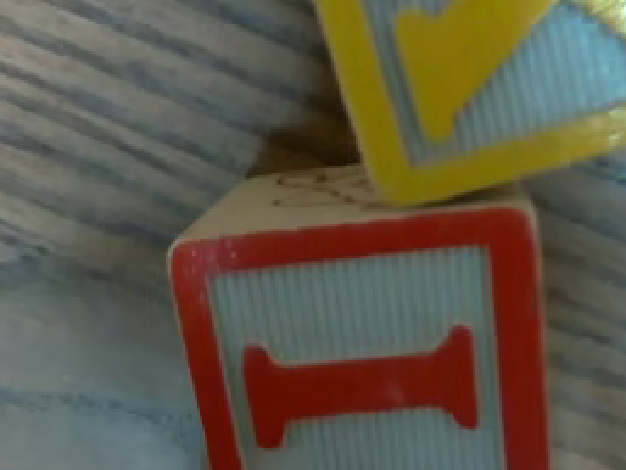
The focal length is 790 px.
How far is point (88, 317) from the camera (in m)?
0.098
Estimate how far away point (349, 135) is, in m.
0.089
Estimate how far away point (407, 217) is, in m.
0.061
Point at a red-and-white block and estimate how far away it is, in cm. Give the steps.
Position in the image: (356, 303)
Endpoints: (191, 370), (540, 341)
Size in the image = √((540 − 191)² + (370 − 341)²) = 350 px
Real size ≈ 2.9 cm
Depth = focal length × real size ÷ size in the image = 790 × 2.9 ÷ 350 = 6.5 cm
